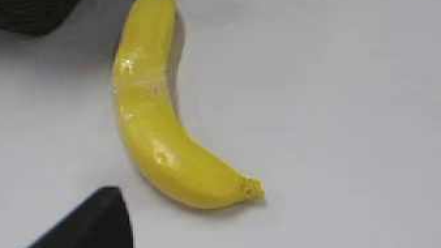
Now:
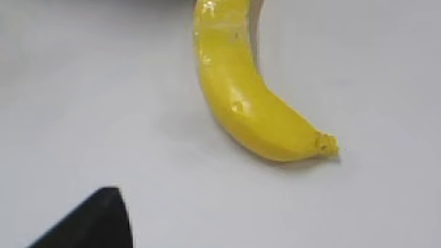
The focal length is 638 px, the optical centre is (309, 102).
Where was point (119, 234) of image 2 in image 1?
on the gripper
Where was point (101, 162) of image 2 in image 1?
[23, 227]
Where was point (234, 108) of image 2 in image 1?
[158, 160]
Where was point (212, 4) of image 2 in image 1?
[129, 63]
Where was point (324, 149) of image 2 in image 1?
[249, 193]
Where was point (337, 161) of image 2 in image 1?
[263, 203]
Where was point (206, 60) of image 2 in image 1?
[128, 116]
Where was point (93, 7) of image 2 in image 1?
[7, 74]
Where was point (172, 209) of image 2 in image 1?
out of view
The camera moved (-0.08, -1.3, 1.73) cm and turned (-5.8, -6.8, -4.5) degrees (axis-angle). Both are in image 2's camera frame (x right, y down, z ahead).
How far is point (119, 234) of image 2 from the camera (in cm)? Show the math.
Match in image 1: it moves with the camera, so can't triangulate
Depth by eye ~ 11.0 cm
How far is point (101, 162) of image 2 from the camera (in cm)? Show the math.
Match in image 1: (23, 227)
Lens distortion: small
Without the rotation = (23, 227) rotated by (5.8, 6.8, 4.5) degrees = (107, 138)
Parallax in y = 138 - 162 = -24 px
Pixels from centre = 138 - 102 = 36 px
Depth = (focal length * move down - pixels from centre * move ahead) / parallax = (638 * (-1.3) - 36 * 1.73) / (-24) = (-829.4 - 62.28) / (-24) = -891.68 / (-24) = 37.2 cm
